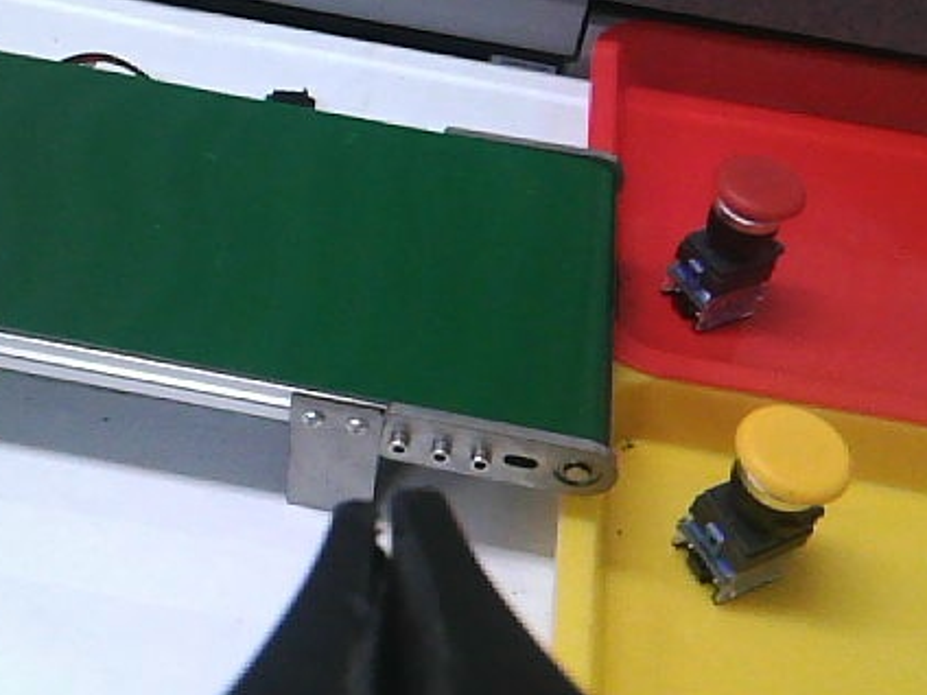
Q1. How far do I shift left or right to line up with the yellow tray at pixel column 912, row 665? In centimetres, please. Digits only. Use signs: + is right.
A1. 18.7

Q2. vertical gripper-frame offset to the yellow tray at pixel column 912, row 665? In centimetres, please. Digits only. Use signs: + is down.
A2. 19.4

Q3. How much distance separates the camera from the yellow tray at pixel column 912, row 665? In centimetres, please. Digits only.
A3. 39.1

